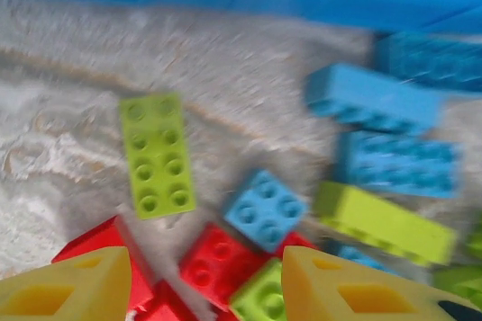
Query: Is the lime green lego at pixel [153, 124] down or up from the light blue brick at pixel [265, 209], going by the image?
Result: Up.
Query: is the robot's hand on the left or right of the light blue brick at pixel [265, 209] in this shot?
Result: Left.
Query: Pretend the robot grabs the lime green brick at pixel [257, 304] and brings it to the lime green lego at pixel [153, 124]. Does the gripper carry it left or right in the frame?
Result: Left.
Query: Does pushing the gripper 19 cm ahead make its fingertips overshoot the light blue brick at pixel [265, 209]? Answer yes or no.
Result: Yes.
